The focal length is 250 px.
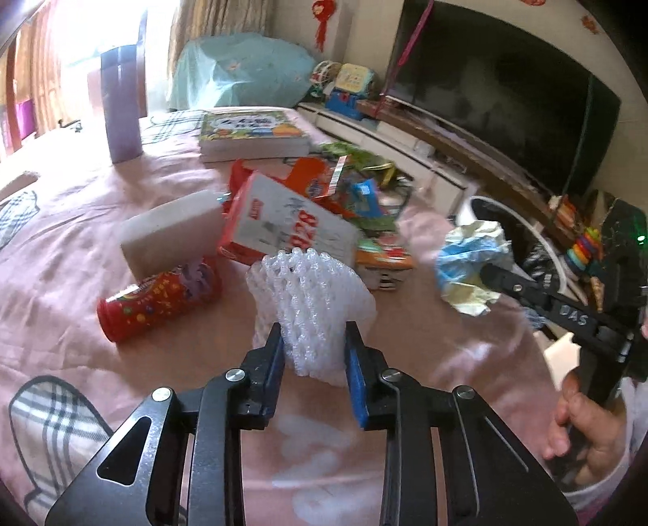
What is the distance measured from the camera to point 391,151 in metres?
1.090

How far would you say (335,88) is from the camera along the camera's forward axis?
126.7 cm

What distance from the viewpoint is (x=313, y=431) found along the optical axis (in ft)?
0.383

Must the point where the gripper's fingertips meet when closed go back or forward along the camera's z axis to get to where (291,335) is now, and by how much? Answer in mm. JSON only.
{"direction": "back", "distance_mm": 34}

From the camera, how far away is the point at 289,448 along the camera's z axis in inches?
4.24

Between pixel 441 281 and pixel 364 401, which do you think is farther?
pixel 441 281

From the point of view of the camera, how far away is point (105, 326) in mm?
112

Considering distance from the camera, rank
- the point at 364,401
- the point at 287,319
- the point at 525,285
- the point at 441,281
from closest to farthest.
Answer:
the point at 364,401
the point at 287,319
the point at 525,285
the point at 441,281

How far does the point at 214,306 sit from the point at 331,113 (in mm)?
1466

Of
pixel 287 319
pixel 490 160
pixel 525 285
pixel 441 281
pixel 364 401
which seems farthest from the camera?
pixel 490 160

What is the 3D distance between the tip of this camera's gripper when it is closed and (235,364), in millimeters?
52

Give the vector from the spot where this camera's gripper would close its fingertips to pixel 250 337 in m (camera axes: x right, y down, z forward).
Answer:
(-0.038, 0.011, 0.021)

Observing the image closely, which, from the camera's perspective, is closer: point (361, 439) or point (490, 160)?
point (361, 439)

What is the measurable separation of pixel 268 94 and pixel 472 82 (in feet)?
3.837

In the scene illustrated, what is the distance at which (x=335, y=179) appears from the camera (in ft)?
0.671

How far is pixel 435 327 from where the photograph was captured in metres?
0.177

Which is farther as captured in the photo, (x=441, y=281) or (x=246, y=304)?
(x=441, y=281)

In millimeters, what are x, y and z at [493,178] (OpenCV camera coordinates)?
(751, -362, 790)

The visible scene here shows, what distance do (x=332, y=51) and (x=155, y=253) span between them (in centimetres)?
187.8

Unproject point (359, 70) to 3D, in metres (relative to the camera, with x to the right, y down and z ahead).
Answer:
(0.280, -1.141, 1.112)

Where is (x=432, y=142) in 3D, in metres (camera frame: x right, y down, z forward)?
(0.541, -0.554, 0.931)

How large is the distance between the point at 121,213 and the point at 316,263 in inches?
9.20

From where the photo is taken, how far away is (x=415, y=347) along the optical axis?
16.3 cm

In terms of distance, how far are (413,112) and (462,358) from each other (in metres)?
1.393

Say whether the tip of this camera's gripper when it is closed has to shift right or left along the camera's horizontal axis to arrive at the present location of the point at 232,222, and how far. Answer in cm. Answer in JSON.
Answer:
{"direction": "left", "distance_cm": 4.3}

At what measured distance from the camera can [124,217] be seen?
0.202 meters

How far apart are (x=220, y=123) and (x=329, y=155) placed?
7.37 inches
